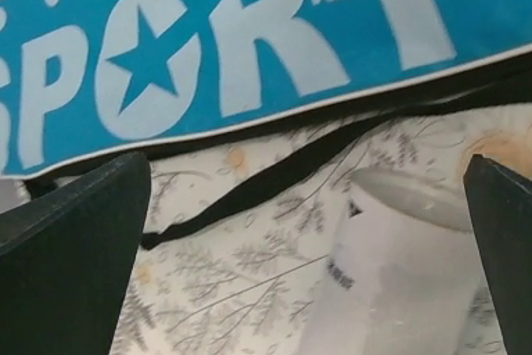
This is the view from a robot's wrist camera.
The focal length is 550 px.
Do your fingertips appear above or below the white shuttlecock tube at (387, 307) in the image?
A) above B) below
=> A) above
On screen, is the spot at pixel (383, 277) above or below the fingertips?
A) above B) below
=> B) below
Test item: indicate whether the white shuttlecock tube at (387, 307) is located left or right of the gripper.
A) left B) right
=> B) right
